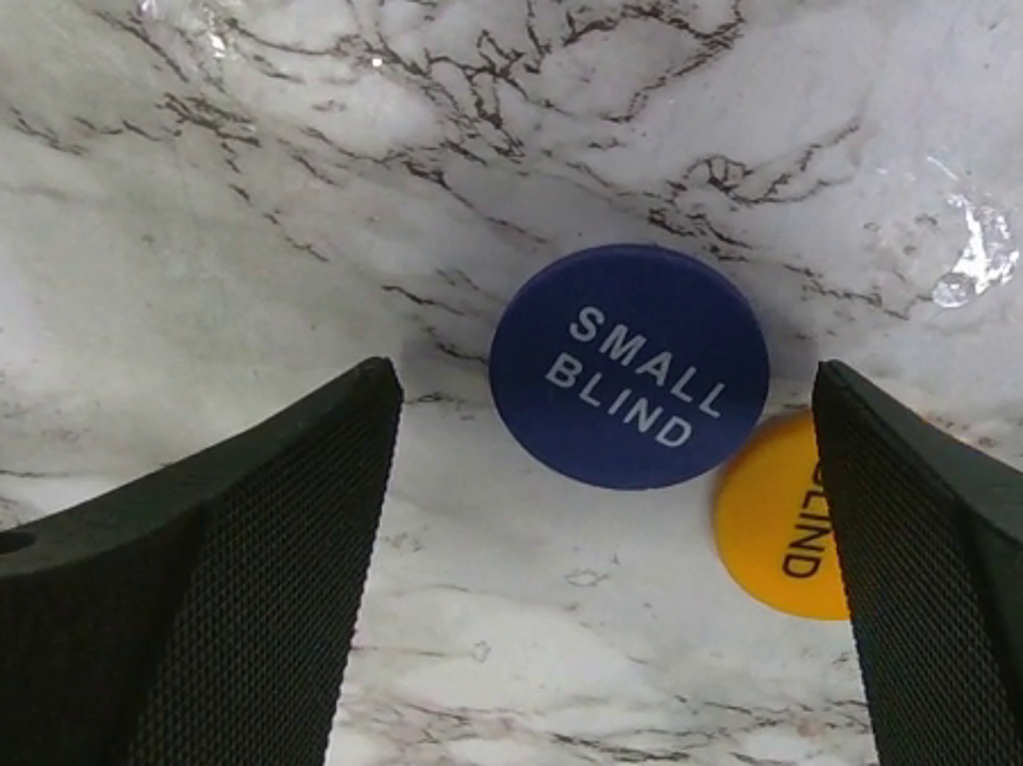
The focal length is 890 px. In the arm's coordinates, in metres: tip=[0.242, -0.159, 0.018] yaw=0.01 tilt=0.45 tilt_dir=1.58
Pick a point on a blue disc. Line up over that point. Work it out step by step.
Blue disc: at (628, 353)
Where the gripper would land: (603, 380)
Gap right in the picture ≈ 0.004 m
Gap up in the picture ≈ 0.006 m
Picture right, in the arm's axes = (cos(yaw), sin(yaw)) = (cos(0.01), sin(0.01)) = (1.000, 0.010)
Picture up, in the arm's axes = (-sin(yaw), cos(yaw)) = (-0.010, 1.000)
Move = gap right * picture right + gap up * picture up = 0.004 * (1.000, 0.010) + 0.006 * (-0.010, 1.000) = (0.004, 0.006) m
Goal = tip + move = (0.242, -0.159) + (0.004, 0.006) = (0.246, -0.153) m
Length of the move = sqrt(0.004^2 + 0.006^2) = 0.007 m
Lined up to begin with (within 0.02 m)? 0.007 < 0.02, so yes
